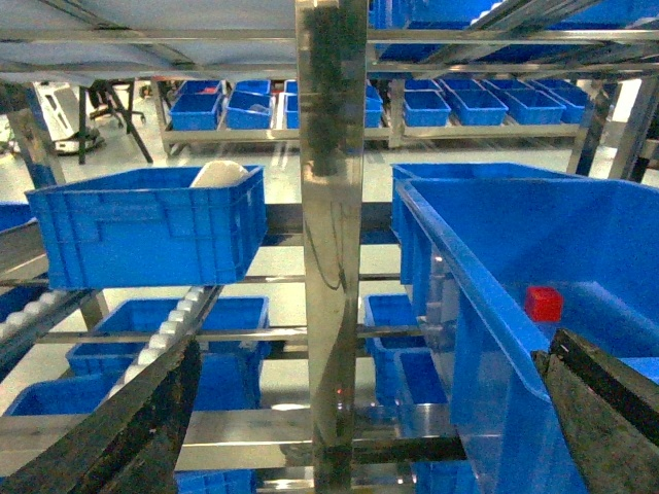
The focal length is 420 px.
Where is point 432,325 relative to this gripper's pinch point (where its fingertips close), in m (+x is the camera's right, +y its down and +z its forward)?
(0.090, 0.049, 0.347)

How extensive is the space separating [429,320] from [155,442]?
0.405 metres

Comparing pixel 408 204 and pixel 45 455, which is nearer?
pixel 45 455

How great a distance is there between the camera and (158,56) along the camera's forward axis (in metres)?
0.562

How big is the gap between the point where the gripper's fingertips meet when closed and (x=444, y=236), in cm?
29.5

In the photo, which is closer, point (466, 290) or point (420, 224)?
point (466, 290)

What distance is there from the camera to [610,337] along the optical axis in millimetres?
528

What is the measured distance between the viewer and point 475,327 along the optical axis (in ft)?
1.001

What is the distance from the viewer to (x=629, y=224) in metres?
0.608

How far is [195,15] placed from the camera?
0.385 meters

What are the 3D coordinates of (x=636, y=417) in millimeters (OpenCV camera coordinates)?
(53, 29, 75)

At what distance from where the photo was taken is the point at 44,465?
6.2 cm

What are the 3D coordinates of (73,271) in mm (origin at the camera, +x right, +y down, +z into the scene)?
(-430, 19, 668)

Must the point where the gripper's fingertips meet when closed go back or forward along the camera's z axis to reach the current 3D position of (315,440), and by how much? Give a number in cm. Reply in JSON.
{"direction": "forward", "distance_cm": 27.2}

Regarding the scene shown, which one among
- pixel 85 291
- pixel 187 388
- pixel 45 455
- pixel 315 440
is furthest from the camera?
pixel 85 291

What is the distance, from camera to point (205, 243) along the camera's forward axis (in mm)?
659

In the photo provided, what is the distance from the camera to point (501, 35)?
460mm

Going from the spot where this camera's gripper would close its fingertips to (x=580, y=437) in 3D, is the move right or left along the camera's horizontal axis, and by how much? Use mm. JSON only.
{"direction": "right", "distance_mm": 43}

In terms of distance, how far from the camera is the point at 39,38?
407mm

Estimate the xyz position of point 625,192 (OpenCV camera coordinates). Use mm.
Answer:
(422, -99, 616)

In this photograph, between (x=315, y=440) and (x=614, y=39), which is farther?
(x=614, y=39)

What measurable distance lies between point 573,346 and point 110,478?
0.093 m

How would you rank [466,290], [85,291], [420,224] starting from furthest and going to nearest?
[85,291], [420,224], [466,290]

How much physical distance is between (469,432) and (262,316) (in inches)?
36.34

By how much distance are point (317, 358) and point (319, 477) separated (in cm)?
14.0

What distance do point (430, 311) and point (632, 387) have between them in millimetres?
384
